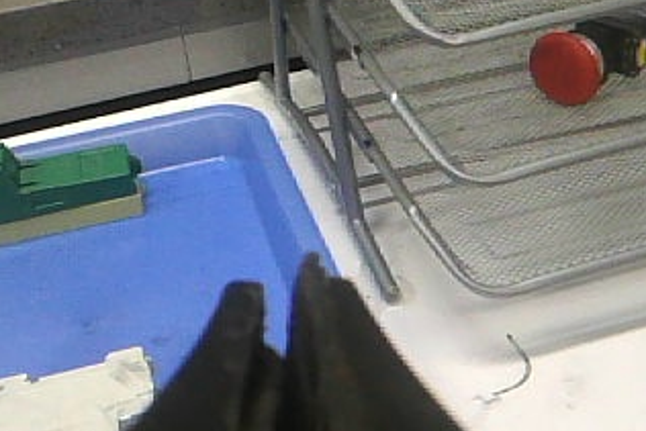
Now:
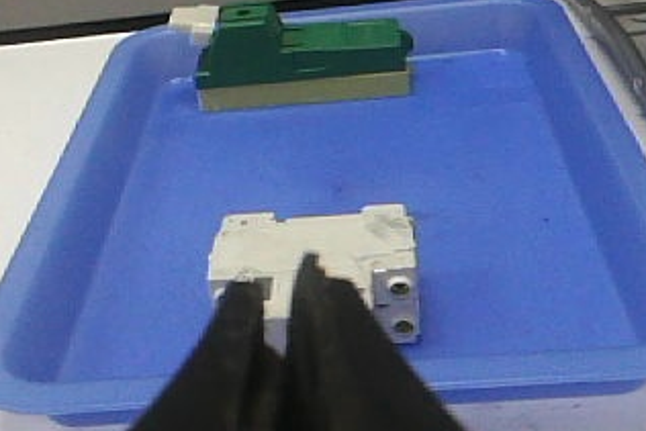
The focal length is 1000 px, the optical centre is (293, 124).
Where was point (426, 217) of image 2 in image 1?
[166, 342]
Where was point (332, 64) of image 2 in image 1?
[68, 197]
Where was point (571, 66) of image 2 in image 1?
[275, 179]
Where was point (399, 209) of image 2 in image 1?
[138, 352]
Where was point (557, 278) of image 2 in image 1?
hidden
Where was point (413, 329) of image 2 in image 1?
out of view
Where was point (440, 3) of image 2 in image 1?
[162, 122]
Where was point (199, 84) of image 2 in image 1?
out of view
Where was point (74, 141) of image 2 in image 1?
out of view
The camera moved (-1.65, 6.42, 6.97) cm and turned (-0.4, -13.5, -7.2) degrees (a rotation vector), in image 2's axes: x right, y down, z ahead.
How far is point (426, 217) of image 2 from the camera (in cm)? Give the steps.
Match in image 1: (166, 342)
Lens distortion: small
Without the rotation = (166, 342) rotated by (0.4, 13.5, 7.2) degrees = (376, 331)
Shift in y = 331 - 217 = 114 px
Pixels from centre = 331 - 124 = 207 px
Depth = (focal length * move down - pixels from centre * move ahead) / shift = (1000 * 6.42 - 207 * 6.97) / 114 = (6420 - 1442.79) / 114 = 4977.21 / 114 = 43.7 cm
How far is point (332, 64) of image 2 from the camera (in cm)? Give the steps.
Match in image 1: (68, 197)
Lens distortion: small
Without the rotation = (68, 197) rotated by (0.4, 13.5, 7.2) degrees = (300, 175)
Shift in y = 175 - 64 = 111 px
Pixels from centre = 175 - 124 = 51 px
Depth = (focal length * move down - pixels from centre * move ahead) / shift = (1000 * 6.42 - 51 * 6.97) / 111 = (6420 - 355.47) / 111 = 6064.53 / 111 = 54.6 cm
